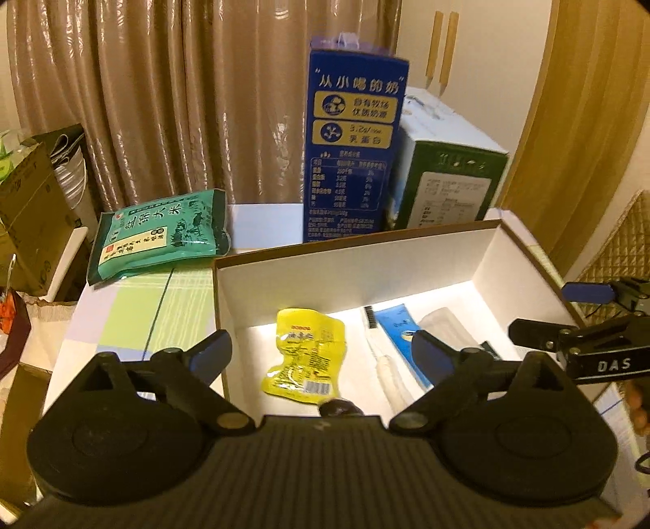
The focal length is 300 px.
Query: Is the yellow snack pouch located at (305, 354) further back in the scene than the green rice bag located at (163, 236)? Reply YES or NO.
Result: NO
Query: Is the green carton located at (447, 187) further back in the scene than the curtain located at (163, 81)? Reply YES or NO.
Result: NO
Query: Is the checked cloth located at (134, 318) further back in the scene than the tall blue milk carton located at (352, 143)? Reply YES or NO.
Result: YES
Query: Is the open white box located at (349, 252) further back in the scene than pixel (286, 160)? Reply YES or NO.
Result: NO
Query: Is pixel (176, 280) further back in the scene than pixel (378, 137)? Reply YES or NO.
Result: YES
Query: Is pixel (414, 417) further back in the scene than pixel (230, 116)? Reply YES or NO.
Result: NO
